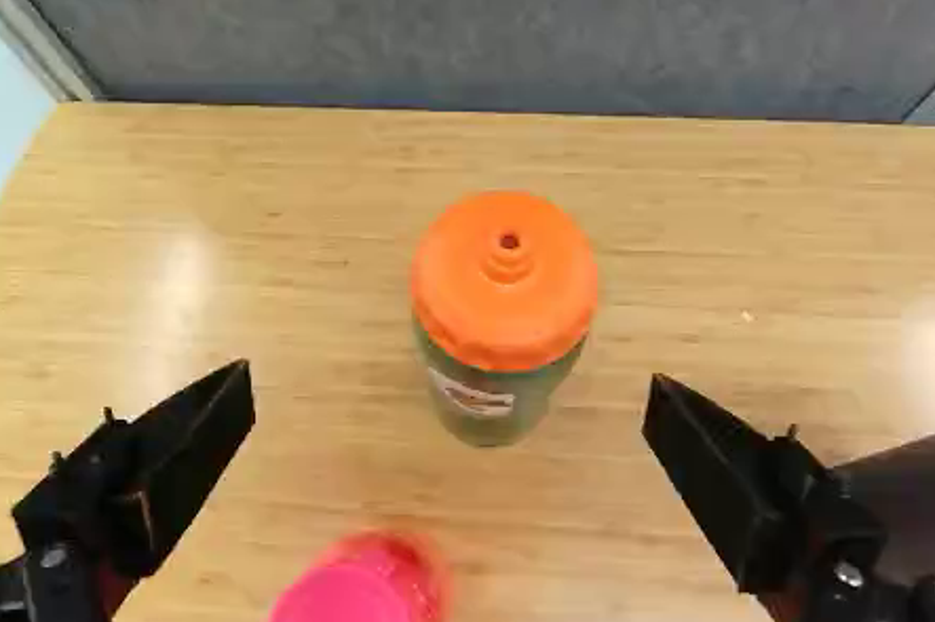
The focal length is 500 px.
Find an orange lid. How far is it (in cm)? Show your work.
Pixel: (501, 273)
Edge pixels: (412, 281), (596, 281)
Size in the image = 596 - 412 = 184 px
Actual size ~ 6.6 cm
Distance = focal length * actual size / size in the image = 500 * 6.6 / 184 = 17.9 cm
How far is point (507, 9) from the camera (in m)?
0.42
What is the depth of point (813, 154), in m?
0.45
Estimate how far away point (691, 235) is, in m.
0.42
